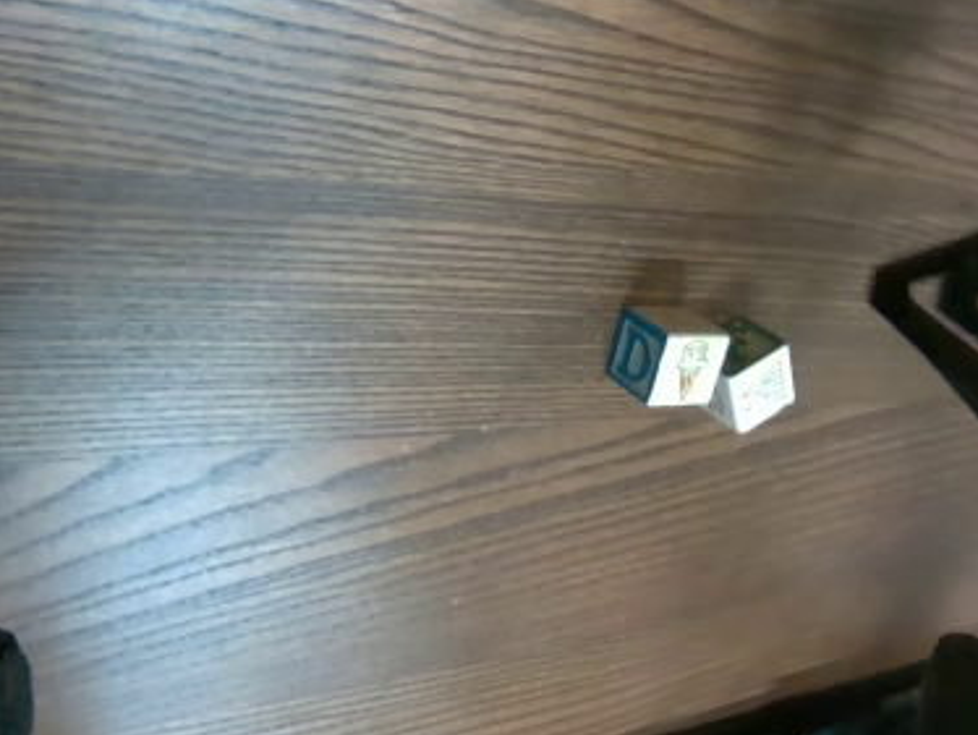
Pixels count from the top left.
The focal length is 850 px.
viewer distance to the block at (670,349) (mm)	306
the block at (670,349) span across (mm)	40
